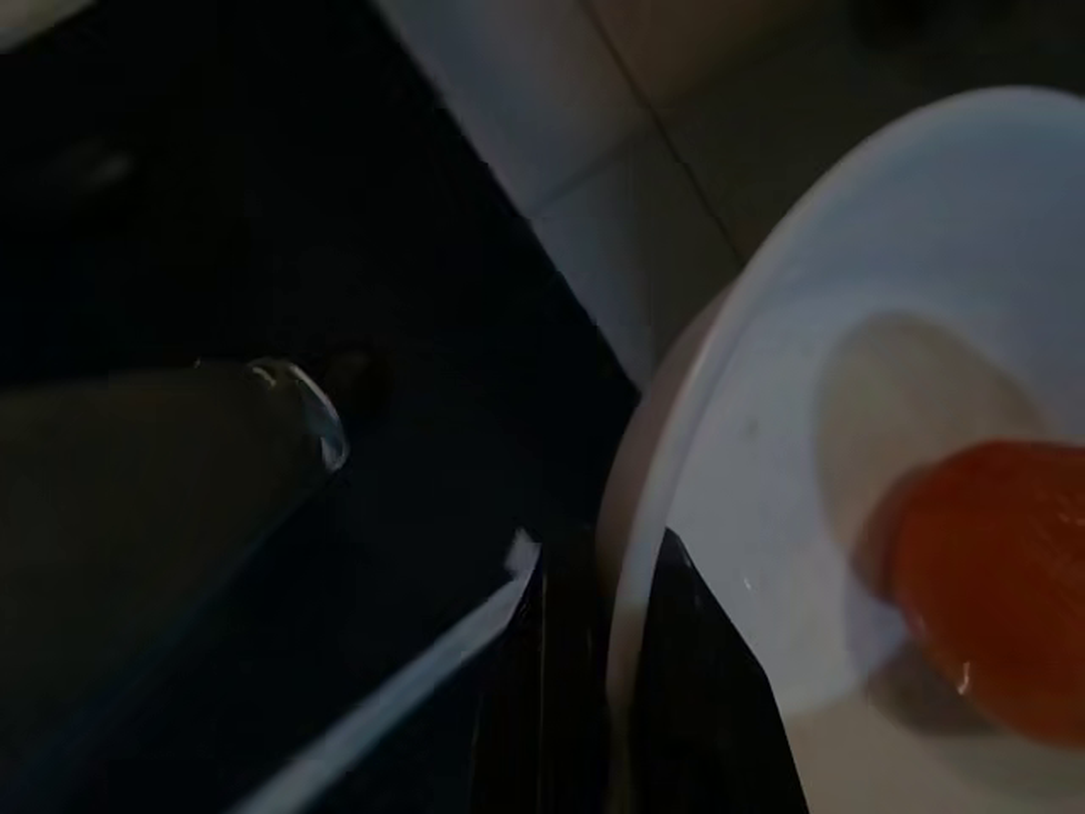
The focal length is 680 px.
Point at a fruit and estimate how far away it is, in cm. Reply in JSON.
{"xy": [992, 577], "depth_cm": 12.1}
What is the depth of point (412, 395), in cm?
64.2
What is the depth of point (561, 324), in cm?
68.1
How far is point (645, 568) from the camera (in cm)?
7.6
